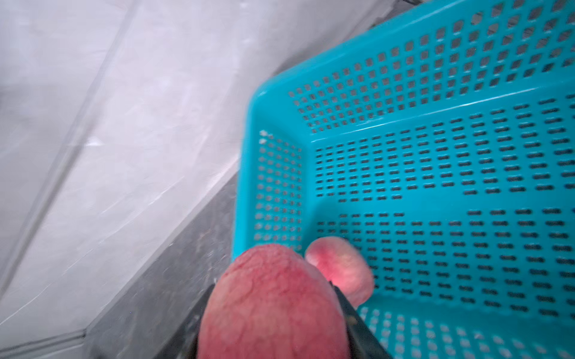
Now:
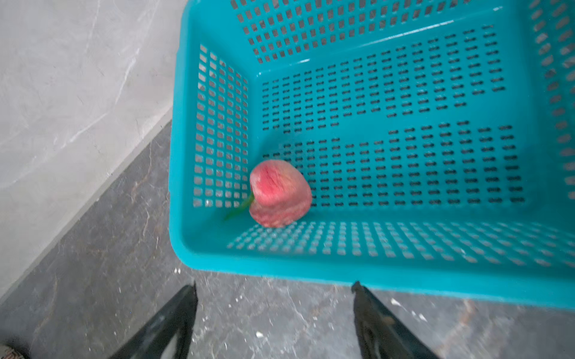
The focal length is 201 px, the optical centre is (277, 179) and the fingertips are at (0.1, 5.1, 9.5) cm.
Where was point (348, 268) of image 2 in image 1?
out of view
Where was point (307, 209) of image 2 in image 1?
[368, 297]
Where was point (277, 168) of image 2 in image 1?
[334, 253]
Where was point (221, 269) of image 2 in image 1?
out of view
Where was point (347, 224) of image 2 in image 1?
[419, 322]
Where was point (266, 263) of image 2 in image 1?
out of view
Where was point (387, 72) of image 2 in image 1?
[459, 143]
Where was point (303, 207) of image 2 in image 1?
[364, 295]
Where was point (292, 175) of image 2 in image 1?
[351, 260]
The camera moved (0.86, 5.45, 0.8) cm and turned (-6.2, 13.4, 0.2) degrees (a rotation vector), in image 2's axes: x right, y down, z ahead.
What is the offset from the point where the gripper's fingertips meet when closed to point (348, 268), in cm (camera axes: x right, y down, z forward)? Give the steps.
Match in image 1: out of view, so can't triangulate
Depth by eye ≈ 13.0 cm
Right of the camera ≈ 4.6 cm
Down from the camera ≈ 5.3 cm
From the fingertips = (right, down, depth) - fingertips = (4.6, 5.3, 13.0) - (0.1, 5.1, 9.5) = (4.5, 0.2, 3.5) cm
Between the fingers? no
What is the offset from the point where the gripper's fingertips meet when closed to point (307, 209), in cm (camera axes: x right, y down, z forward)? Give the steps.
Match in image 1: (368, 297)
Lens distortion: small, but non-square pixels can throw off triangulation
Depth by eye ≈ 21.3 cm
Right of the camera ≈ 3.2 cm
Down from the camera ≈ 3.0 cm
From the fingertips = (right, down, depth) - fingertips = (3.2, 3.0, 21.3) - (0.1, 5.1, 9.5) = (3.1, -2.1, 11.8) cm
Between the fingers? no
